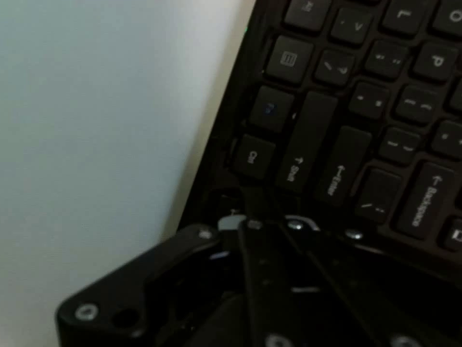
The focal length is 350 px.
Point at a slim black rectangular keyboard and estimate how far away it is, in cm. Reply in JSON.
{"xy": [352, 128], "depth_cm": 15.9}
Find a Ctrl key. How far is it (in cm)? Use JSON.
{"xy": [252, 157], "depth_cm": 16.9}
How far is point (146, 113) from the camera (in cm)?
19.0
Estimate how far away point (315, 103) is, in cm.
16.2
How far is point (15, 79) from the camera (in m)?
0.197
